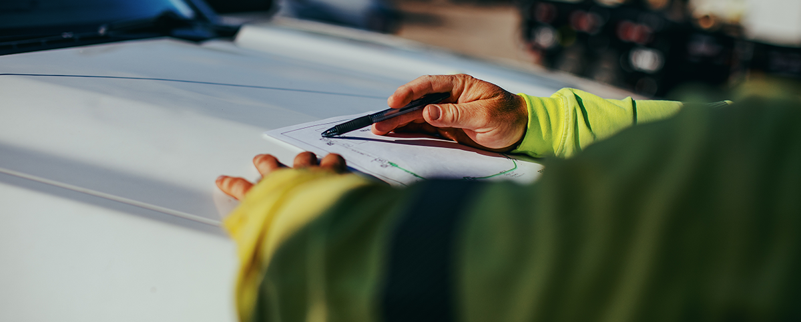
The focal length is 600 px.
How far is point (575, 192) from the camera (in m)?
0.332
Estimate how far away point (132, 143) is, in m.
0.524
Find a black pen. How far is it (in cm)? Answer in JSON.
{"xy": [384, 115], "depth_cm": 60.3}
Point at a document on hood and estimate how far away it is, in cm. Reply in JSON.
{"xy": [408, 155], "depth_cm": 56.5}
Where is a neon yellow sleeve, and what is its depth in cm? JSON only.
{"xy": [582, 120], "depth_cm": 64.7}
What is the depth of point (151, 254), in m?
0.443
